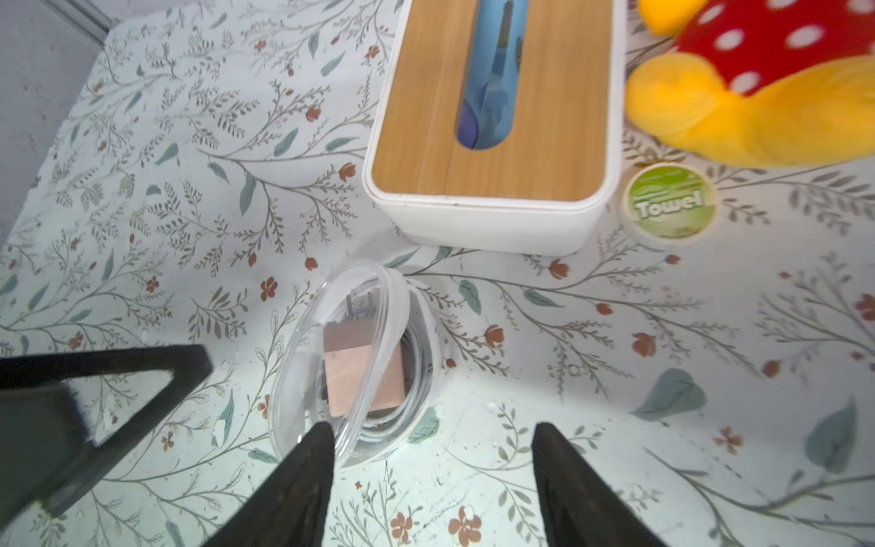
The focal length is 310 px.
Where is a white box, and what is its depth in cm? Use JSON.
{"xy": [493, 222], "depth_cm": 15.3}
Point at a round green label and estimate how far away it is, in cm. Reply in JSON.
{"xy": [668, 203], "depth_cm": 16.7}
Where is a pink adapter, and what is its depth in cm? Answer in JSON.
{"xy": [363, 374], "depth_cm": 15.8}
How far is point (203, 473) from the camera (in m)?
0.21
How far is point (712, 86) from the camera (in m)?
0.14
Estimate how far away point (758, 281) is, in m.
0.16
